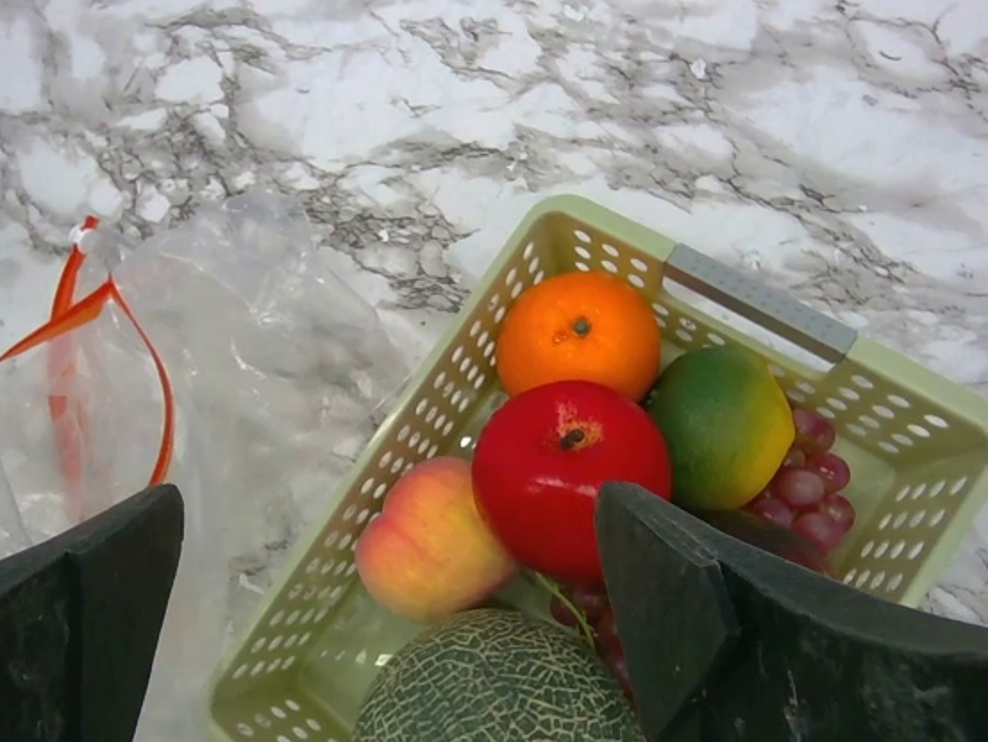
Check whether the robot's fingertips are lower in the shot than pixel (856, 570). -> No.
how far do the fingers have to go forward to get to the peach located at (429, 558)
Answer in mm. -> The peach located at (429, 558): 64 mm.
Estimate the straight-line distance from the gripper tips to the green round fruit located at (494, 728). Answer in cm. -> I estimate 14 cm.
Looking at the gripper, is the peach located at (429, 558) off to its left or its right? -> Right for the peach located at (429, 558).
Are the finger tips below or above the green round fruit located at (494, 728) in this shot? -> In the shot, the finger tips are above the green round fruit located at (494, 728).
